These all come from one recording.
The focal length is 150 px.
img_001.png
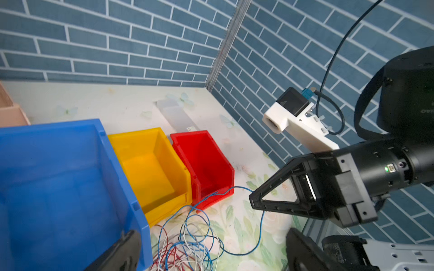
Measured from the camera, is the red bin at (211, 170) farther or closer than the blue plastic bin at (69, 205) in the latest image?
Farther
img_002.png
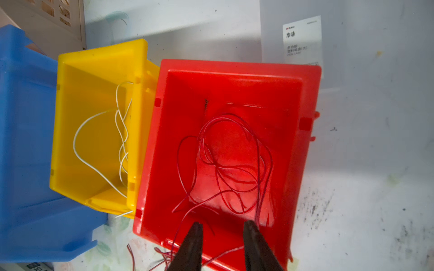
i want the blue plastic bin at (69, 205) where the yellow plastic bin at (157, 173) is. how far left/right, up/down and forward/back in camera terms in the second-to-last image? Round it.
11 cm to the right, 3 cm up and 10 cm forward
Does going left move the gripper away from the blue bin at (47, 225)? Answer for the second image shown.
No
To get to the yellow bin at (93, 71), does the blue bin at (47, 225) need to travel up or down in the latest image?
Up
